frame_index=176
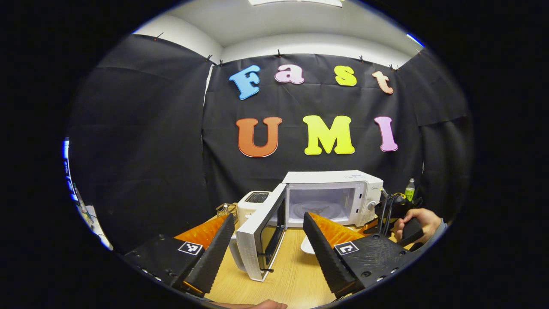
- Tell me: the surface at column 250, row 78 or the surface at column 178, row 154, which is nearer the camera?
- the surface at column 178, row 154
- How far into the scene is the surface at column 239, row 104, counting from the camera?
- 0.953 m
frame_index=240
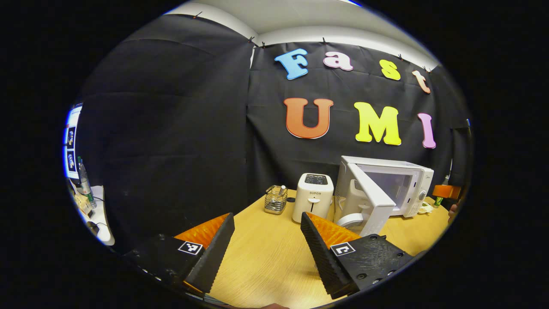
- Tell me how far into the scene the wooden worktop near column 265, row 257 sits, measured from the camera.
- 0.258 m
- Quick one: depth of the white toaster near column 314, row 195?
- 0.401 m
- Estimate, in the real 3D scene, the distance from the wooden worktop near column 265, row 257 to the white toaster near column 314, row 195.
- 0.254 m
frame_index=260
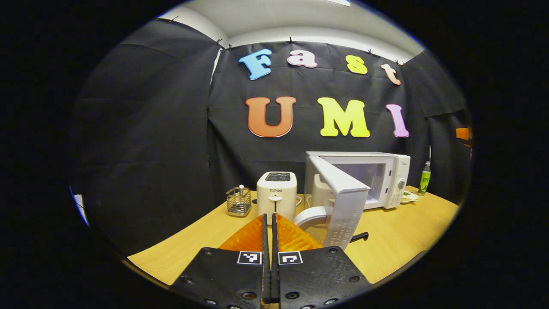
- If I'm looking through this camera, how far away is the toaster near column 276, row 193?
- 0.380 m
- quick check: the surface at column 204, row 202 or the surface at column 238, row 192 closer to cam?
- the surface at column 238, row 192
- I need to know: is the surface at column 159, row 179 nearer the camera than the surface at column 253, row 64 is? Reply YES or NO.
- YES
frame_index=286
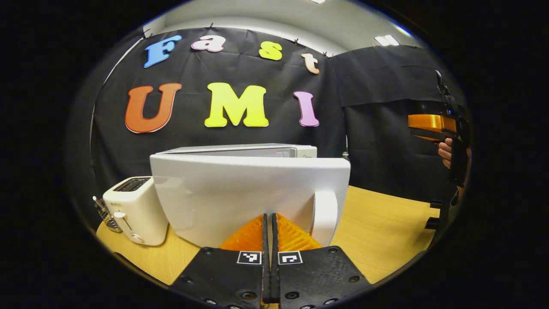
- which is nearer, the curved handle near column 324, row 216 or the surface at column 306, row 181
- the curved handle near column 324, row 216
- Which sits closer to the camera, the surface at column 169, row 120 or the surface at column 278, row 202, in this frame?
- the surface at column 278, row 202
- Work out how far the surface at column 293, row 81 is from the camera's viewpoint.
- 0.852 m
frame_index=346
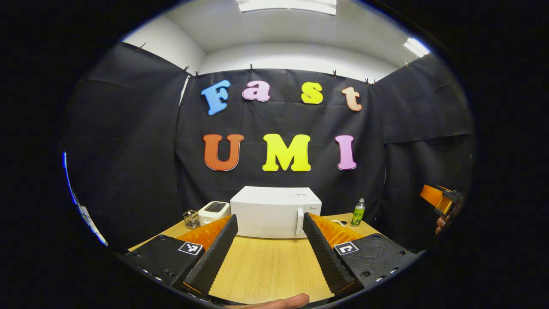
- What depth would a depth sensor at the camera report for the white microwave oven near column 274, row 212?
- 0.559 m
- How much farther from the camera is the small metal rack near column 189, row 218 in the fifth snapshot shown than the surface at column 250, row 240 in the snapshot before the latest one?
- 0.484 m
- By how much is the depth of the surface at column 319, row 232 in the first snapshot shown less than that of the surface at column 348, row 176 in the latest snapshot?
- 0.876 m
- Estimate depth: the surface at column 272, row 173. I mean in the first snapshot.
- 0.909 m
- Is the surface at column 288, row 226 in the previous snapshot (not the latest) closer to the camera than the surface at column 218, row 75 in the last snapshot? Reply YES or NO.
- YES
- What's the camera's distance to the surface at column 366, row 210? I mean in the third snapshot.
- 0.418 m
